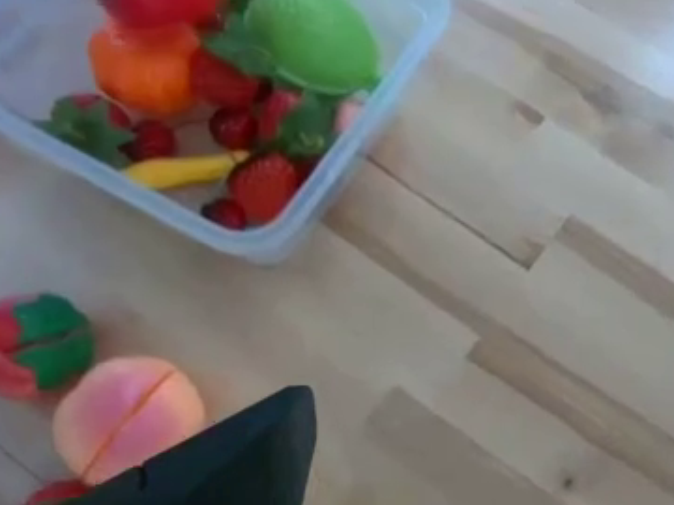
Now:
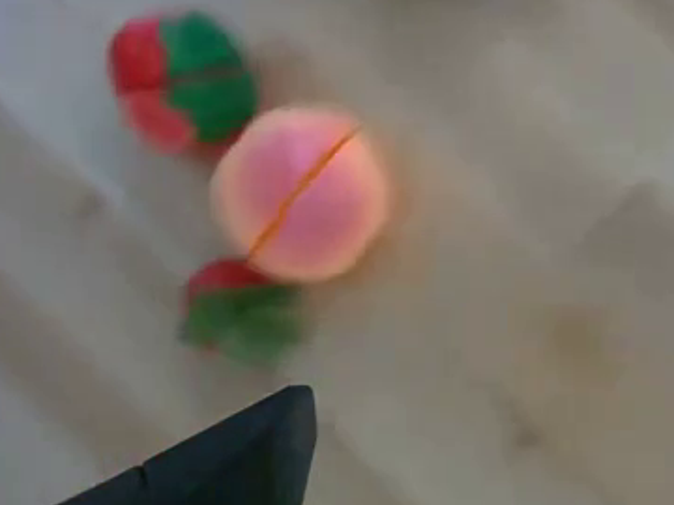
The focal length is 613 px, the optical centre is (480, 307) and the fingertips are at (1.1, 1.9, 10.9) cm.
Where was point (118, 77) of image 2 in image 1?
out of view
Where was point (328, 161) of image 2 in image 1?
[152, 394]
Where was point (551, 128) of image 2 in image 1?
[326, 355]
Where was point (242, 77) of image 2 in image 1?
[82, 339]
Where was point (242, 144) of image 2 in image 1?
[82, 388]
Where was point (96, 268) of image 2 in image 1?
out of view
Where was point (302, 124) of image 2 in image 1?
[131, 369]
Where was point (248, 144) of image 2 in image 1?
[86, 388]
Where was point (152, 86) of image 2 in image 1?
[2, 352]
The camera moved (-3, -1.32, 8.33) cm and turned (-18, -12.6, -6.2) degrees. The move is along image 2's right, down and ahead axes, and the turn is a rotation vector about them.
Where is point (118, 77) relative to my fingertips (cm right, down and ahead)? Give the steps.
Same point in image 1: out of view, so can't triangulate
Depth ≈ 18.3 cm
Right of the camera ≈ -11.0 cm
Down from the camera ≈ -7.0 cm
From the fingertips = (right, down, depth) − fingertips = (-11.0, -7.0, 18.3) − (1.1, 1.9, 10.9) = (-12.1, -8.9, 7.4) cm
Between the fingers? no
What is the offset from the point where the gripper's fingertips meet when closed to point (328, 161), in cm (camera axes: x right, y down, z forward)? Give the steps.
Same point in image 1: (152, 394)
Lens distortion: small, but the parallax is too slight for a reliable depth
Depth ≈ 17.4 cm
Right of the camera = (x − centre x) × depth / focal length = (328 − 480) × 17.4 / 613 = -4.3 cm
Down from the camera = (y − centre y) × depth / focal length = (161 − 307) × 17.4 / 613 = -4.1 cm
From the fingertips = (right, down, depth) − fingertips = (-4.3, -4.1, 17.4) − (1.1, 1.9, 10.9) = (-5.4, -6.0, 6.5) cm
Between the fingers? no
